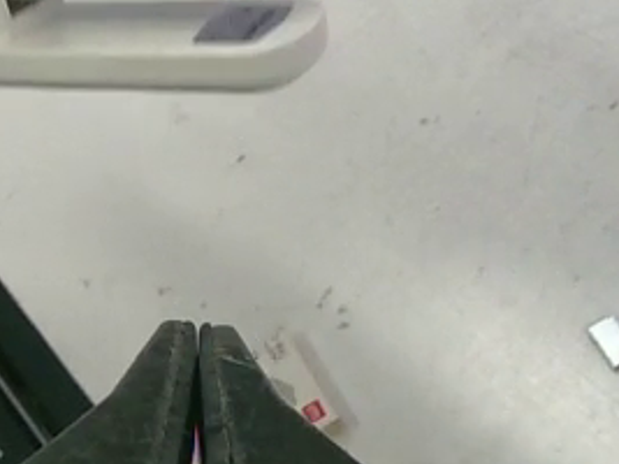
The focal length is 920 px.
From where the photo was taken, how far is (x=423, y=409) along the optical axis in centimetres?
39.0

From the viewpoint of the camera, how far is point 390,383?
1.310 ft

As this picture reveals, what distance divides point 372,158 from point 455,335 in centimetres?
10.1

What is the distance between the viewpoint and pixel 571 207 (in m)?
0.404

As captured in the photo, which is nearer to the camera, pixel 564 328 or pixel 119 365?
pixel 564 328

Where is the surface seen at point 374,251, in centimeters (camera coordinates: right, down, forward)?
(2.9, 0.9, 42.9)

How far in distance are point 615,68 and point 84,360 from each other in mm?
292

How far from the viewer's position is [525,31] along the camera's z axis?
0.450 m

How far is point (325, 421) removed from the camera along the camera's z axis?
1.269ft

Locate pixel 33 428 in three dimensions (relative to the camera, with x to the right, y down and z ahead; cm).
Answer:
(-14.3, 10.1, 46.0)

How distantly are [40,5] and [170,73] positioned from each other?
37mm

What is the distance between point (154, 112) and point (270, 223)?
114mm

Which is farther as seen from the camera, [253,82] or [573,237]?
[573,237]

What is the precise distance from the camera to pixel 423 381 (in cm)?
39.5

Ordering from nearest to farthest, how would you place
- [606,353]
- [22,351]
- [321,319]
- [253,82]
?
[253,82] < [606,353] < [321,319] < [22,351]

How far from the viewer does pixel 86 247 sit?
49.5 cm

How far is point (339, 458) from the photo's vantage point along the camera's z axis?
9.1cm

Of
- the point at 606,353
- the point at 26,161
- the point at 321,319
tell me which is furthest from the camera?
the point at 26,161

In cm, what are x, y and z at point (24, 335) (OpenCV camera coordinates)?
(-15.7, 5.7, 48.8)

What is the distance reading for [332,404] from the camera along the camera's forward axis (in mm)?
404

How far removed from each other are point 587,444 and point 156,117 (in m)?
0.288

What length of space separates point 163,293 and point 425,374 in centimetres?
14.4

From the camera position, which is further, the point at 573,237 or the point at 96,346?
the point at 96,346
